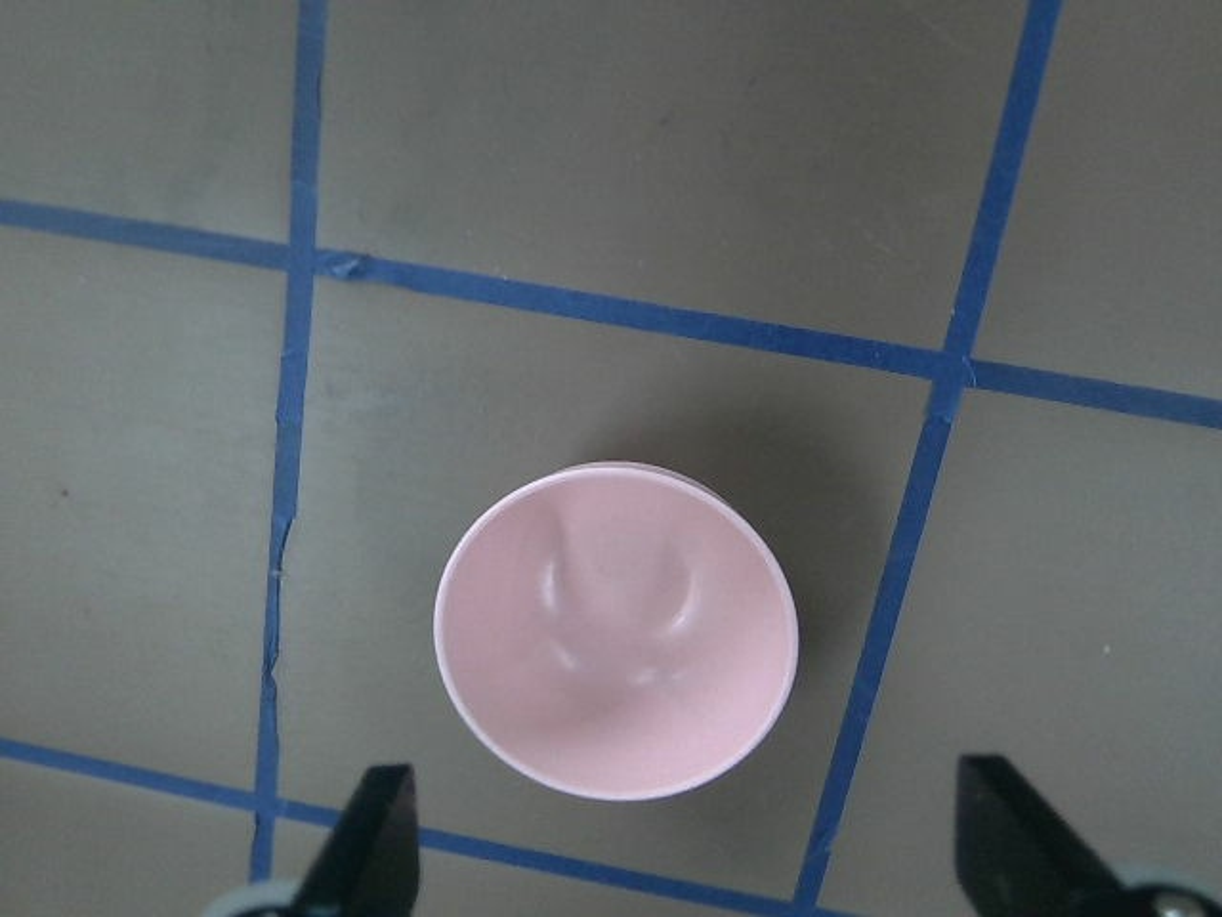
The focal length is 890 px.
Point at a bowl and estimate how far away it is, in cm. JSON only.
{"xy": [617, 621], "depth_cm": 34.3}
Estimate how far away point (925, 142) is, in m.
0.29
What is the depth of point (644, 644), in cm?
34.2
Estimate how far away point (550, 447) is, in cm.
33.1
